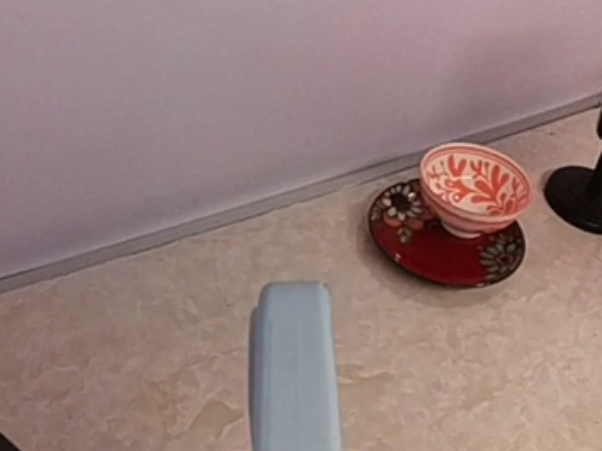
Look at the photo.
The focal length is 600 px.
Depth to the point at (388, 302), please.
(A) 115 cm
(B) 53 cm
B
I'd like the distance from the camera to the point at (524, 179).
(A) 25 cm
(B) 58 cm
(C) 38 cm
(D) 88 cm
B
Find the distance between the point at (264, 431) and the camera.
(A) 12 cm
(B) 3 cm
(C) 8 cm
(D) 5 cm
C
